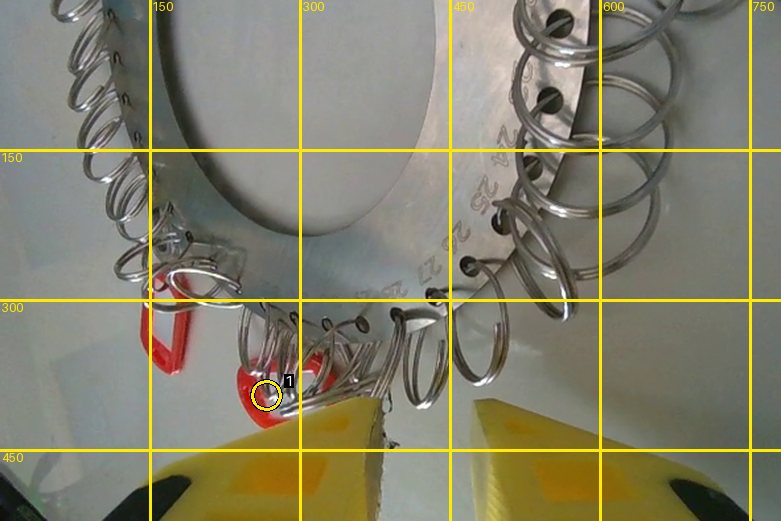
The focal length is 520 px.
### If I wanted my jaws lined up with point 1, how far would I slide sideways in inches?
1.8 left

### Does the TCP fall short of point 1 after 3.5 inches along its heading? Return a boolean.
false

